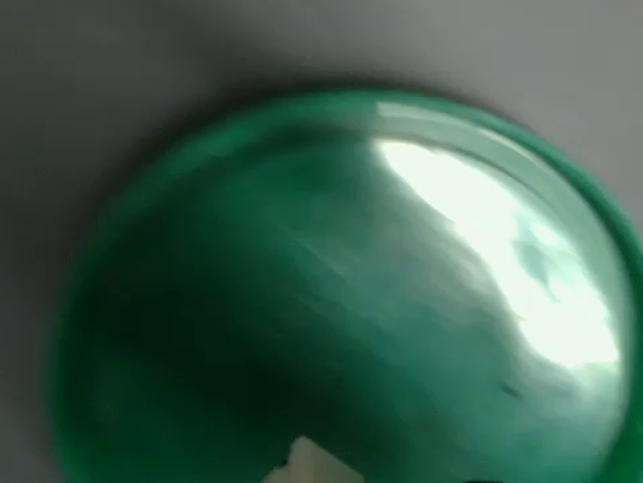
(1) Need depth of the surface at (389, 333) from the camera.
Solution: It's roughly 12.3 cm from the lens.
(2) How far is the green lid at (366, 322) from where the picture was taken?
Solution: That's 12.2 cm.
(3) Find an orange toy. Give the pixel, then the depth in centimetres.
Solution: I can't find the orange toy in this picture.
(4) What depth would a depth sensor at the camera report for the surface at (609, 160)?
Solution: Close to 12.0 cm.
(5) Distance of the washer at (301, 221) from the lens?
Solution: The camera can't see the washer from here.
